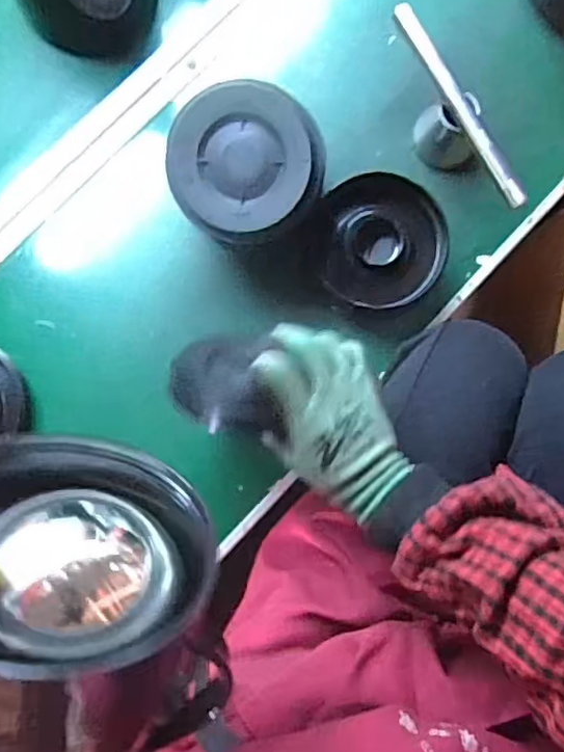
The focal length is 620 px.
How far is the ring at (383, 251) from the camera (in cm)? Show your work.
Edge pixels: (382, 172), (382, 311)
Actual size parallel to the image plane ~ 12.9 cm
Apparent size = 311 - 172 = 139 px
Depth = focal length * actual size / apparent size = 620 * 12.9 / 139 = 57.5 cm
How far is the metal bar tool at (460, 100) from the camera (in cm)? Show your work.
Edge pixels: (398, 4), (520, 207)
Actual size parallel to the image plane ~ 20.9 cm
Apparent size = sqrt((520 - 398)**2 + (207 - 4)**2) = 237 px
Depth = focal length * actual size / apparent size = 620 * 20.9 / 237 = 54.7 cm
